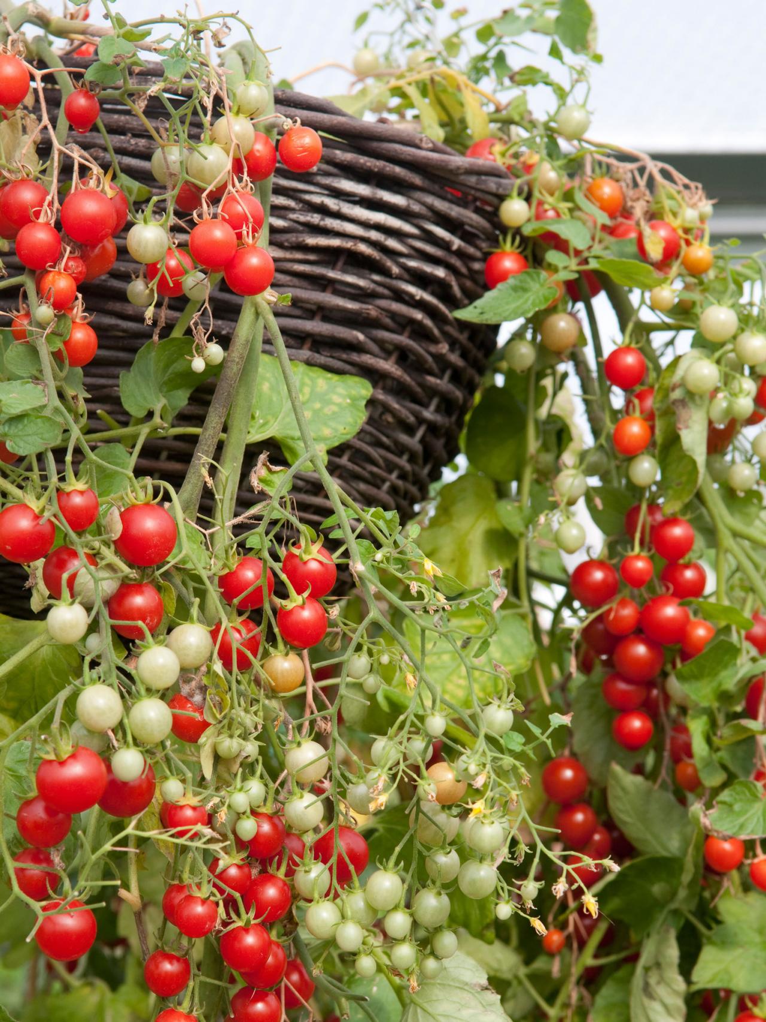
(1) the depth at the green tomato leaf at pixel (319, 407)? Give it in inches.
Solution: In this image, the depth of the green tomato leaf at pixel (319, 407) is roughly 26.1 in.
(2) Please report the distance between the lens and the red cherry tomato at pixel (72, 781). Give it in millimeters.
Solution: Along the camera's viewing axis, the red cherry tomato at pixel (72, 781) is 498 mm out.
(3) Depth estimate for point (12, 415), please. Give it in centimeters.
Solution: From the lens, point (12, 415) is about 54.6 cm away.
